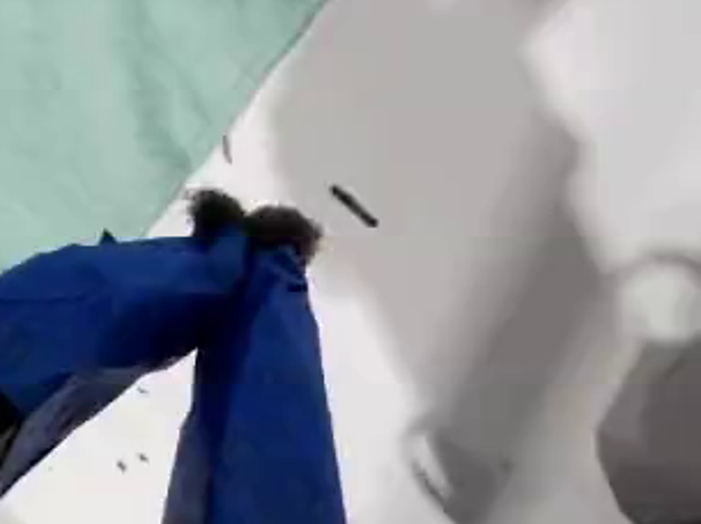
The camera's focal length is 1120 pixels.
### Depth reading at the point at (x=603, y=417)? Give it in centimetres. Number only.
25.9

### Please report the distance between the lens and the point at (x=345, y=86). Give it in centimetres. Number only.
26.3

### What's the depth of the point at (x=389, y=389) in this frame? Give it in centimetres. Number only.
27.6

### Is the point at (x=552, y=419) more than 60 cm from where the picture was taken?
No

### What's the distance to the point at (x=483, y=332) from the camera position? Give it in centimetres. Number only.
26.5

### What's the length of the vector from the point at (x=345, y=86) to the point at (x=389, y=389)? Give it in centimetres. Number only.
7.4

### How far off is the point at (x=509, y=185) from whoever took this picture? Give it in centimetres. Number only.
25.5

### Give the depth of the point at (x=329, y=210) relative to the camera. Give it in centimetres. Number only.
27.1

